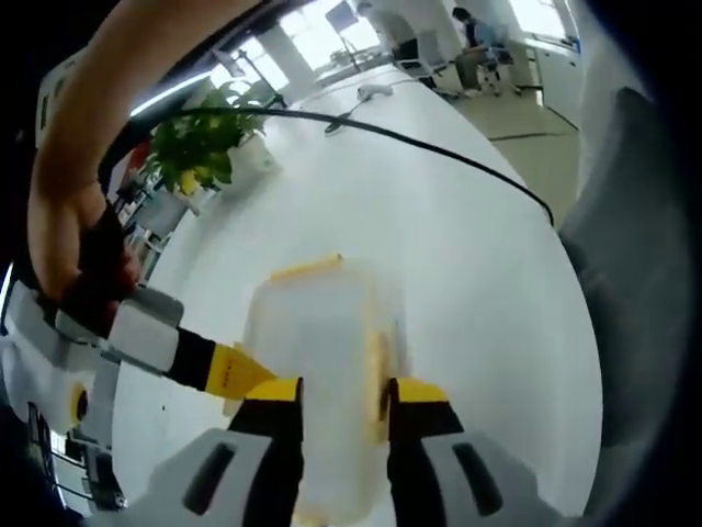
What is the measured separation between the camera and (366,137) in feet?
1.371

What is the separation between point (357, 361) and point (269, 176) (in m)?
0.530

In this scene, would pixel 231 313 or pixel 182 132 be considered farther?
pixel 182 132

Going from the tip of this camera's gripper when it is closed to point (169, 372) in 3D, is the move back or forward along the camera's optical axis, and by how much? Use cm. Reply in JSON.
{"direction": "back", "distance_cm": 4.9}

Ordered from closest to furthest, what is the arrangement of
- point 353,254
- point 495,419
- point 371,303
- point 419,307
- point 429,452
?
point 429,452
point 495,419
point 419,307
point 371,303
point 353,254

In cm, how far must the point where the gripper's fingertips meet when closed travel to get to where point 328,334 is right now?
9.5

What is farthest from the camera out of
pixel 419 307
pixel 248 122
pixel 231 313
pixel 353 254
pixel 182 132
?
pixel 248 122

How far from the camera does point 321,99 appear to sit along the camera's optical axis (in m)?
0.964

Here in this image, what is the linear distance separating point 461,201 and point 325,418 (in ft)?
0.852

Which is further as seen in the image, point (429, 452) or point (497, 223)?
point (497, 223)

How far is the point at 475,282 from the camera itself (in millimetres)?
177

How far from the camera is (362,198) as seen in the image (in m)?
0.308

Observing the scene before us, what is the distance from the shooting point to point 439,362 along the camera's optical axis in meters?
0.159

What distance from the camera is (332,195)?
345mm

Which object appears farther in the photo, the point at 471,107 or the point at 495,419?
the point at 471,107

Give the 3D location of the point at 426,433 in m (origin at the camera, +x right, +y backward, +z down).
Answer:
(0.028, -0.063, 0.056)

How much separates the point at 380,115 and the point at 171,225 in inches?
85.26

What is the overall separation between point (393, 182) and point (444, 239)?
0.419 ft

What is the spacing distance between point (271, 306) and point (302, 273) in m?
0.057

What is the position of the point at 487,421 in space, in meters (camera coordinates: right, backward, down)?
(0.100, -0.116, 0.105)

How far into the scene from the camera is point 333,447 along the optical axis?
0.503ft

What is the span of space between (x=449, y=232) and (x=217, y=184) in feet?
2.025

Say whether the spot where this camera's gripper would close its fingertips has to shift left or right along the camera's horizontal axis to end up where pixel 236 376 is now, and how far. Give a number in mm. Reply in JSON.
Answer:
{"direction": "left", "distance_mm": 52}

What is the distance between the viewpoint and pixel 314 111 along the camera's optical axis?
2.690ft

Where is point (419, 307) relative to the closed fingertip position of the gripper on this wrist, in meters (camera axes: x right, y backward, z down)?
(0.065, -0.067, -0.020)

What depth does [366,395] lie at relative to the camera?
170 millimetres

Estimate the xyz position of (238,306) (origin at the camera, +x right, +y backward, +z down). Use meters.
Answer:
(-0.156, -0.307, 0.049)
